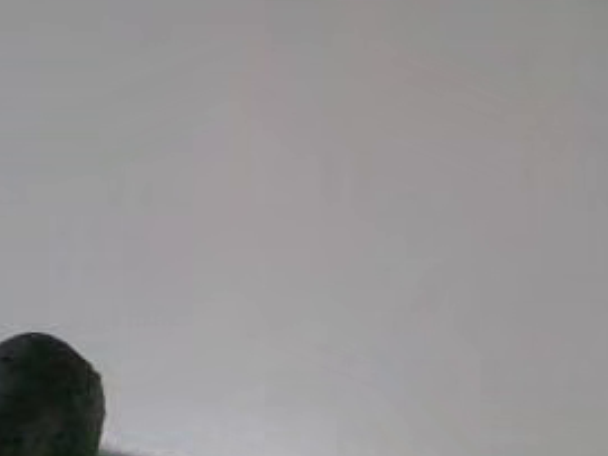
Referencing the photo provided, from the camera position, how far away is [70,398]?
0.291 ft

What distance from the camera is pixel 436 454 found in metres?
0.285

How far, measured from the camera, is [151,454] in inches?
11.25

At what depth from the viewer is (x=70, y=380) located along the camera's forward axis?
0.089m

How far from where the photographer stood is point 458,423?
11.70 inches

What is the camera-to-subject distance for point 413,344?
33.2cm

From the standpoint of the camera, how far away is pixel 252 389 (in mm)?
313
